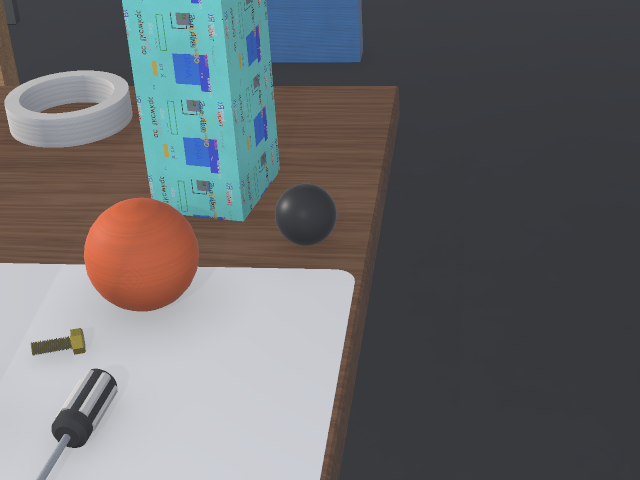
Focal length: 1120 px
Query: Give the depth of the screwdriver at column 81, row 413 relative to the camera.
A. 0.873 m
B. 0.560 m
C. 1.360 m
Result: B
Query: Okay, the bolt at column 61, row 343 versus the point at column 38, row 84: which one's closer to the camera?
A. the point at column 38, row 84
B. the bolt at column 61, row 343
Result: B
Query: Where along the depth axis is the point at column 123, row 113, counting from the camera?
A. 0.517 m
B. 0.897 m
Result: B
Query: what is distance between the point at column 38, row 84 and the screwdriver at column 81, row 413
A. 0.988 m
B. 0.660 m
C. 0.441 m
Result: C
